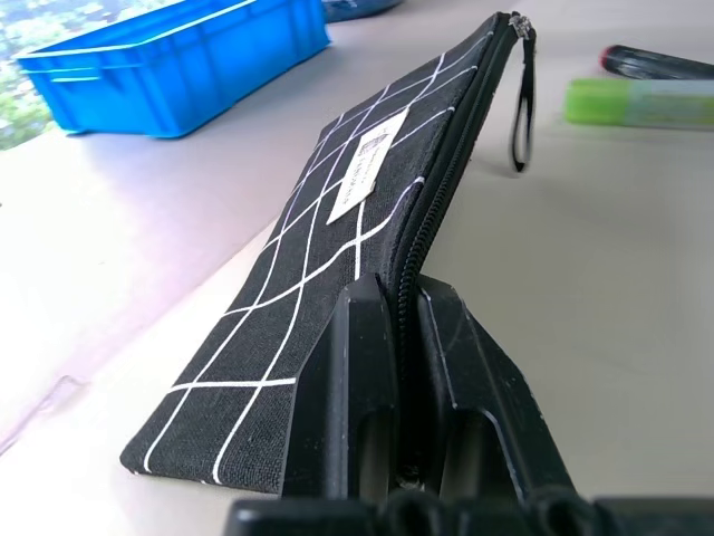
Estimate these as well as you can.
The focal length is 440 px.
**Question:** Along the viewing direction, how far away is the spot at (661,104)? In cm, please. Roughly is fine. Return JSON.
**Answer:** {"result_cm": 24}

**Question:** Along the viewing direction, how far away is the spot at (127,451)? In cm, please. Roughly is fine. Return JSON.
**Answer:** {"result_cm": 14}

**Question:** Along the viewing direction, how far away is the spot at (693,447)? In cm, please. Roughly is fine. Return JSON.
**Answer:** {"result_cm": 11}

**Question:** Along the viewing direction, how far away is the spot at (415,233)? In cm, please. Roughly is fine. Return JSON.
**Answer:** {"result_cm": 9}

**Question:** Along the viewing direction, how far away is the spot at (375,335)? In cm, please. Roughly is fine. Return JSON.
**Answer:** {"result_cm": 7}

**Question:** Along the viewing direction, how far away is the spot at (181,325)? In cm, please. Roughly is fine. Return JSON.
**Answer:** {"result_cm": 18}

